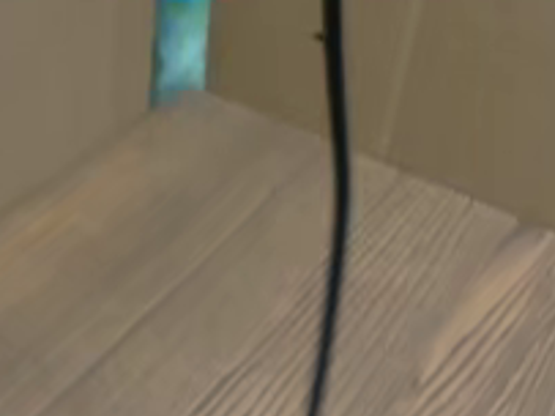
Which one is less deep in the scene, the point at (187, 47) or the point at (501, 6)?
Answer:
The point at (501, 6)
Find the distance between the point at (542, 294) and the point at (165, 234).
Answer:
Approx. 0.331 metres
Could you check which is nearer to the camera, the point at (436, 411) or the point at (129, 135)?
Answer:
The point at (436, 411)
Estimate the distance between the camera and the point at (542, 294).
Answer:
Approx. 0.767 metres
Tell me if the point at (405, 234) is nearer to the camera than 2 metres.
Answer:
Yep
